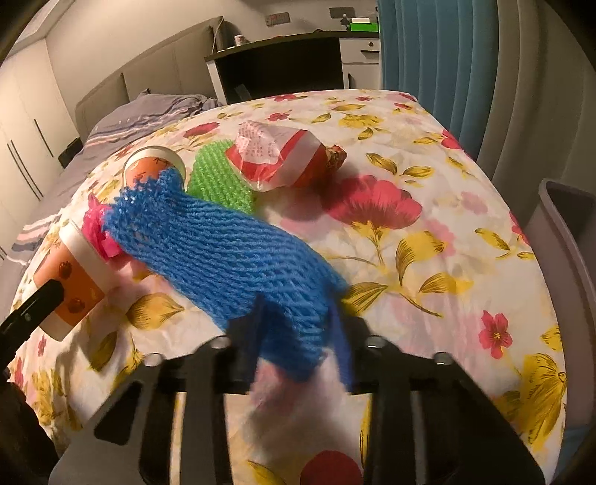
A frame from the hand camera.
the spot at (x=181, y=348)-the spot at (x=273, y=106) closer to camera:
The spot at (x=181, y=348).
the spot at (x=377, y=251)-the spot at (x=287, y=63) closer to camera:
The spot at (x=377, y=251).
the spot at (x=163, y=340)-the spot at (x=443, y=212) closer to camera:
The spot at (x=163, y=340).
